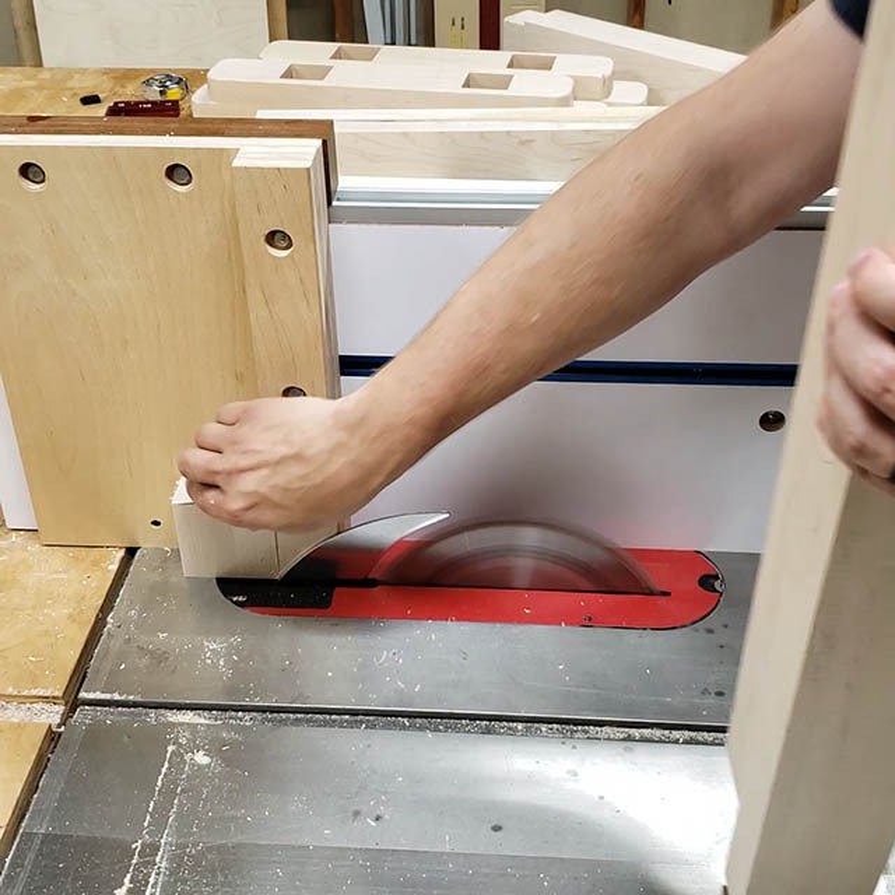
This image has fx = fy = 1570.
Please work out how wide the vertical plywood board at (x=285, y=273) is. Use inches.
Best guess: 2.4 inches.

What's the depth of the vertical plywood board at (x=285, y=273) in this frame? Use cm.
Estimated at 114.9 centimeters.

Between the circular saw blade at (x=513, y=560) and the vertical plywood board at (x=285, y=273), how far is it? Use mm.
Best guess: 303 millimeters.

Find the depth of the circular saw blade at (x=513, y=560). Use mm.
Looks like 1269 millimeters.

